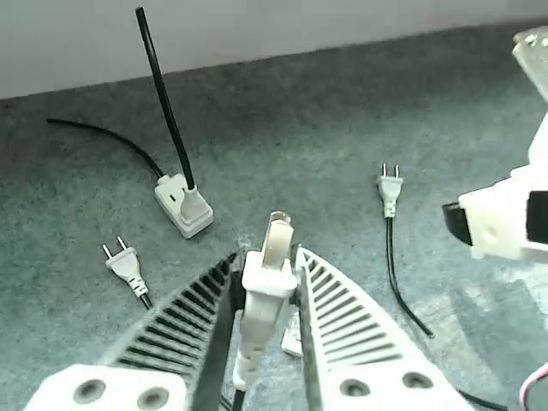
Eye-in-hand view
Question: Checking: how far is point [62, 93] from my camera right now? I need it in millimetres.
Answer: 369 millimetres

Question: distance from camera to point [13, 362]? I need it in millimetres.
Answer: 279 millimetres

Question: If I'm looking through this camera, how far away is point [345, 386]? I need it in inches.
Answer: 2.9 inches

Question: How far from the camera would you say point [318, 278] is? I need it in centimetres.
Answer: 10.7 centimetres

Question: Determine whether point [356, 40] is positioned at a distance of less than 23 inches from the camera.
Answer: yep

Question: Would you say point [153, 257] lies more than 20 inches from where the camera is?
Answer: nope

